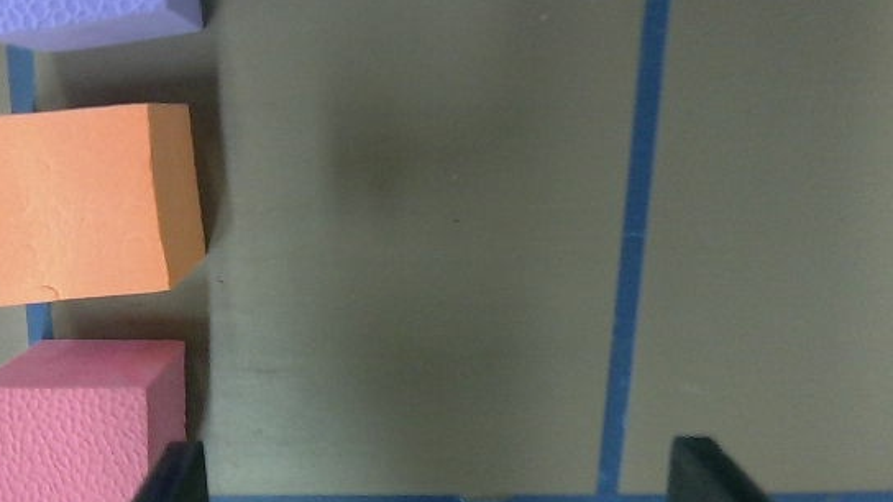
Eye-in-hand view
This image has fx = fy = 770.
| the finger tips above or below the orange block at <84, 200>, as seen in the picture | below |
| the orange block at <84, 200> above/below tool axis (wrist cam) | 0.04 metres up |
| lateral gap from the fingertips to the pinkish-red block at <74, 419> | 0.12 metres left |
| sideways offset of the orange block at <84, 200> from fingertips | 0.11 metres left |
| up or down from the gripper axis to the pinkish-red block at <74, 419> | down |
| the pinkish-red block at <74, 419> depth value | 0.26 metres |
